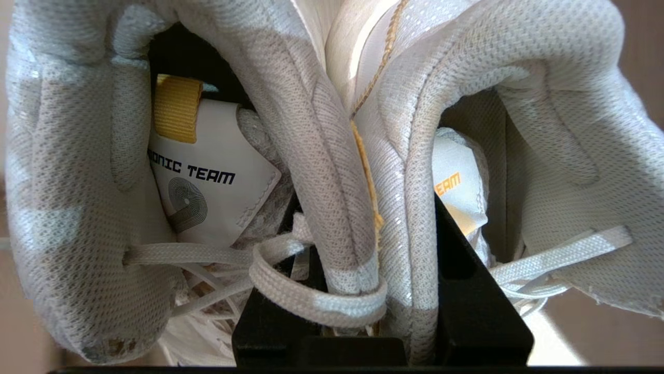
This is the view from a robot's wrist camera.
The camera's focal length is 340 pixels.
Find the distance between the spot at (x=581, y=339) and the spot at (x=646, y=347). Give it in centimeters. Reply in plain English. ~7.8 cm
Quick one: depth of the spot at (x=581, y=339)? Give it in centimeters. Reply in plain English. The camera is 38.6 cm from the spot at (x=581, y=339).
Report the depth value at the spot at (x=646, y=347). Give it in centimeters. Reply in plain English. 39.0 cm, roughly.
